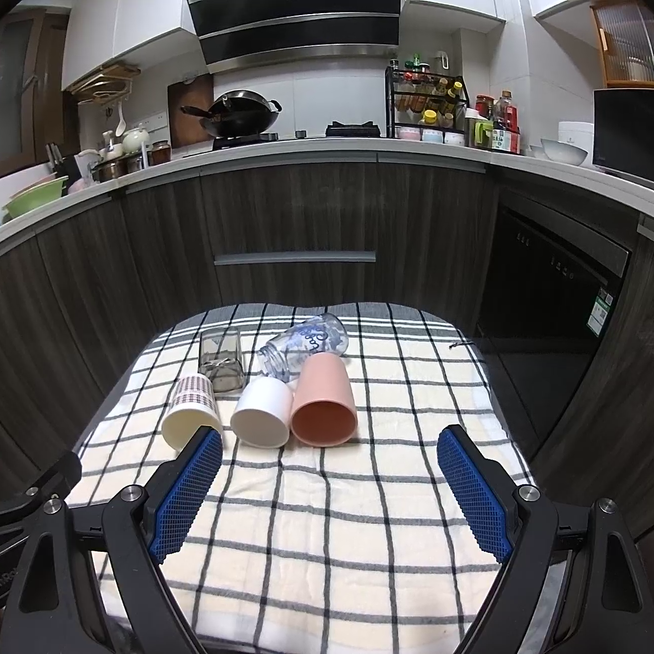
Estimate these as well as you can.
Input: will need to grip the white cup seen at (262, 416), how wide is it
Use a full sentence.
Output: A gripper closing on the white cup seen at (262, 416) needs an opening of about 6.0cm.
Input: How much distance separates the camera from the white cup seen at (262, 416)? Use a full sentence.
Output: The white cup seen at (262, 416) is at a depth of 31.9cm.
Input: Depth to the checked cloth seen at (348, 548), please. Use a full sentence.
Output: The checked cloth seen at (348, 548) lies at roughly 24.7cm from the camera.
